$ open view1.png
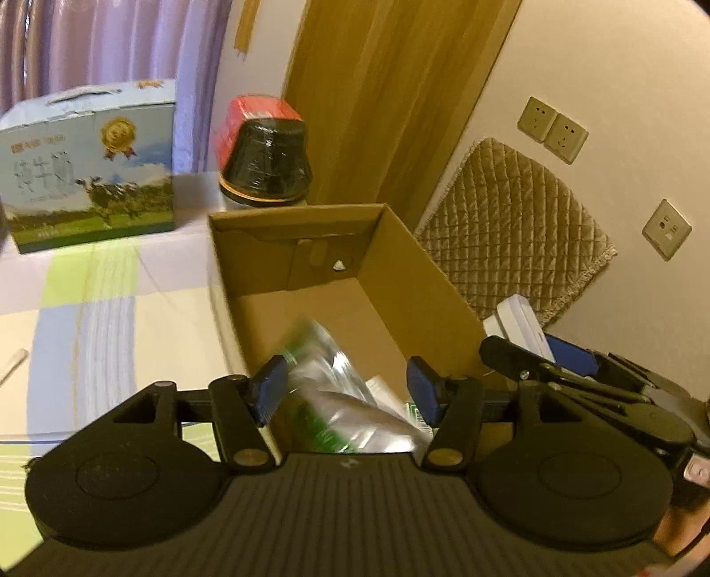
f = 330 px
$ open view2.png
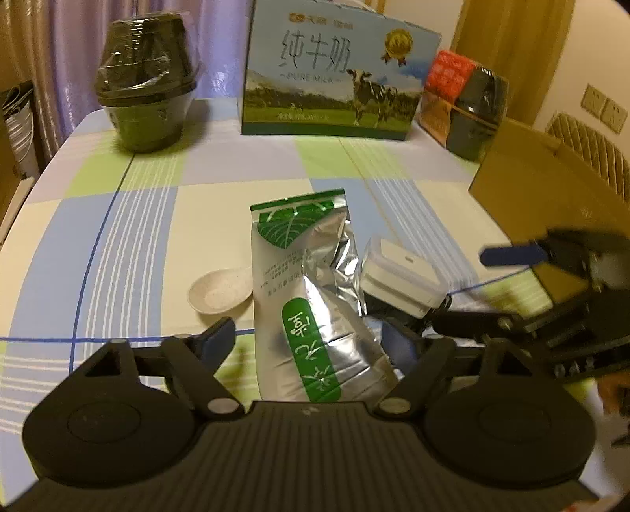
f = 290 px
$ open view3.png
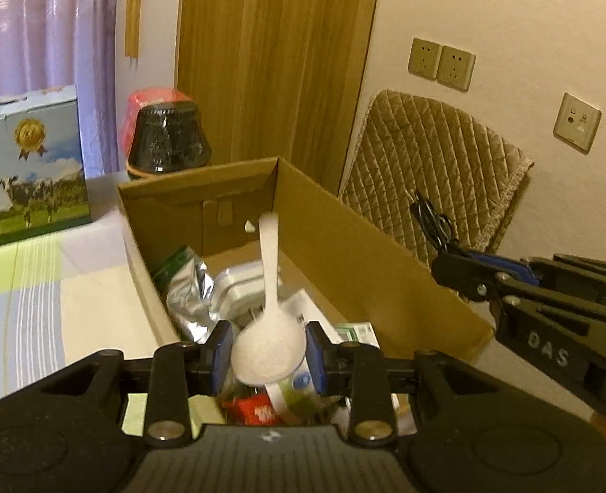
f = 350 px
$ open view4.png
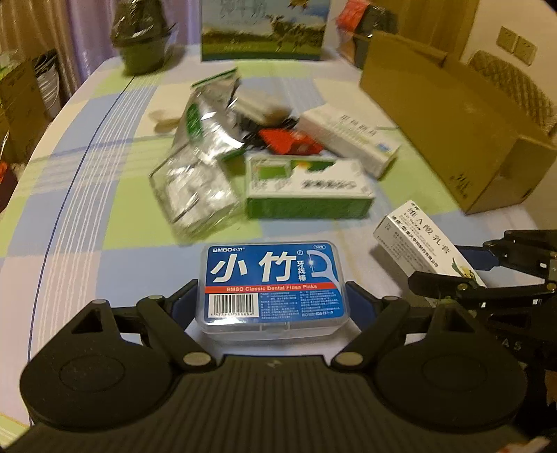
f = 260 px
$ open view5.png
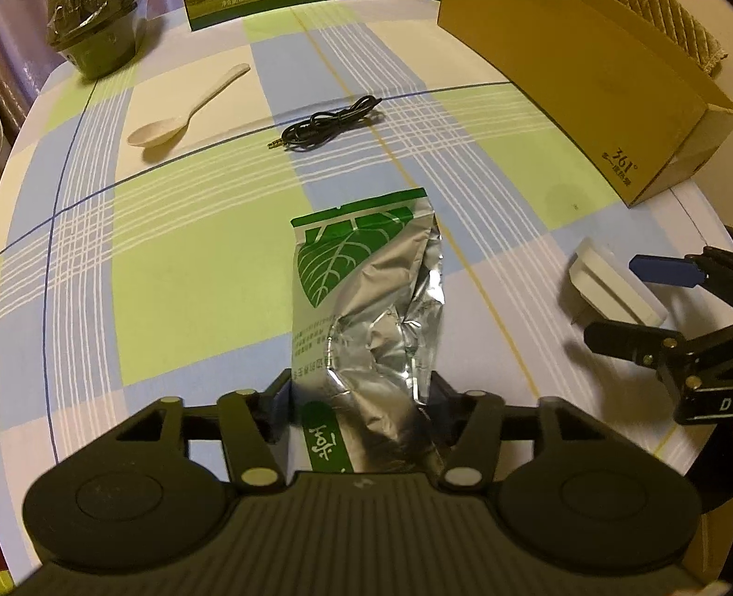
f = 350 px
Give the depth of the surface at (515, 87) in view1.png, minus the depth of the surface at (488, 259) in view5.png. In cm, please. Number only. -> 41.4
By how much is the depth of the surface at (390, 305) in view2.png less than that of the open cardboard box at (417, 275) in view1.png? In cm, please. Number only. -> 16.7
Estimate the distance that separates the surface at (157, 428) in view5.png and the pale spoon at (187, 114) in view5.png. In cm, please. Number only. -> 28.2
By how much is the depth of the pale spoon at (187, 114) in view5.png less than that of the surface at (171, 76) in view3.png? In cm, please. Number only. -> 35.6
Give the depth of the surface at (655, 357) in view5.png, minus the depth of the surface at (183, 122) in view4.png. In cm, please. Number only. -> -16.2
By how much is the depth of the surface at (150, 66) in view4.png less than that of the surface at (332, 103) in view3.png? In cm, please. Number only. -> 43.6
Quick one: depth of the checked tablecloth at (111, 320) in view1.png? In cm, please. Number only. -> 31.2
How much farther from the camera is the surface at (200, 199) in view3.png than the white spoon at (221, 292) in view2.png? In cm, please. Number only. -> 20.3
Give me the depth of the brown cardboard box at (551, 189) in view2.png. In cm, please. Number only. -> 24.7
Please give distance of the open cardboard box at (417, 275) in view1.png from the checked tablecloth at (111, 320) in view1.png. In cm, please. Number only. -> 36.1
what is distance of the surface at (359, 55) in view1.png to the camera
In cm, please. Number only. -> 51.6
